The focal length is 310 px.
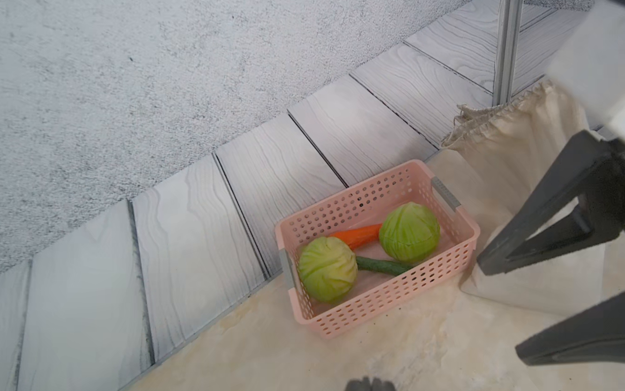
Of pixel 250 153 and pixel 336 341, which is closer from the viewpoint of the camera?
pixel 336 341

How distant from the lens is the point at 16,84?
499mm

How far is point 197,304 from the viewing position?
1.739ft

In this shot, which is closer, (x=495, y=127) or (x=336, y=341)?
(x=495, y=127)

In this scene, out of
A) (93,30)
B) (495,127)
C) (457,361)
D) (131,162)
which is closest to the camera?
(495,127)

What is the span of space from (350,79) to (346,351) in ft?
1.66

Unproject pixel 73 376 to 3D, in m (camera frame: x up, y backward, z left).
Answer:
(-0.251, -0.509, 0.346)

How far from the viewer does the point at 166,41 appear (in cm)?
52.7

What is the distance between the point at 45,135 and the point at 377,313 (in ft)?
1.84

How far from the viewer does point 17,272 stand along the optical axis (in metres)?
0.64

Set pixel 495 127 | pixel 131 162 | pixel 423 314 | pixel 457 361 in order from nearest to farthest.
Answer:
pixel 495 127 < pixel 457 361 < pixel 423 314 < pixel 131 162

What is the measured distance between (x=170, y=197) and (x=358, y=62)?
1.486 ft

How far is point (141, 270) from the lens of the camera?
0.57 meters

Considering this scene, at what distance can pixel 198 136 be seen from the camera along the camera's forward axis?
0.63 m

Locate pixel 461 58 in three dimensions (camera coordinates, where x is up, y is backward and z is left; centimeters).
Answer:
(28.0, -65.2, -32.8)

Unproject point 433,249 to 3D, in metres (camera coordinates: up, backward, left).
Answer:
(-0.078, -0.454, -0.188)

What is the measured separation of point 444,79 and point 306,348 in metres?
0.56

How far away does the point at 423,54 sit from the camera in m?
0.68

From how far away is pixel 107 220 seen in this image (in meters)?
0.67

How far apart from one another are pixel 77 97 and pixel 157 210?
0.684ft

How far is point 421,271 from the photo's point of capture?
41.7cm

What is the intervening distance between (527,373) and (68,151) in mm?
735

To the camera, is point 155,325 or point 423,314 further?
point 155,325
